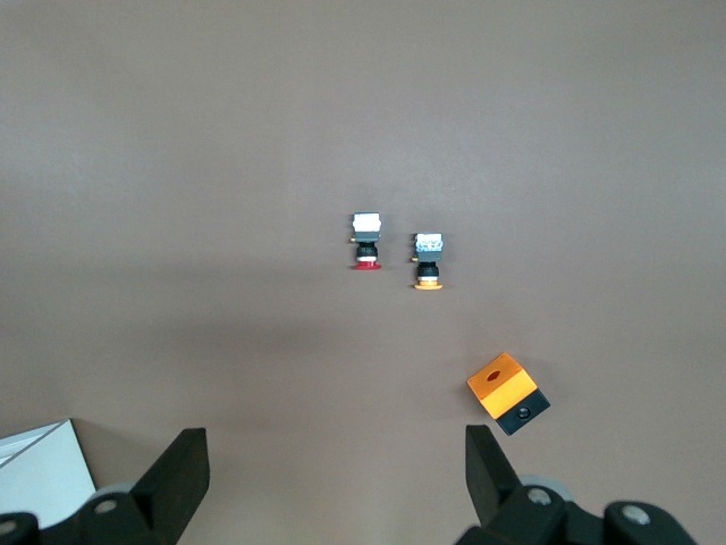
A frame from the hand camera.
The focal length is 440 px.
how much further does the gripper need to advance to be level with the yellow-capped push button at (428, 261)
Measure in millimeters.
Something like 435 millimeters.
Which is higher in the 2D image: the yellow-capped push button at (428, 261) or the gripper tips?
In the 2D image, the yellow-capped push button at (428, 261) appears higher than the gripper tips.
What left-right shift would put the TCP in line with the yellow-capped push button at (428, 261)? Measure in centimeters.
9.9 centimeters to the right, approximately.
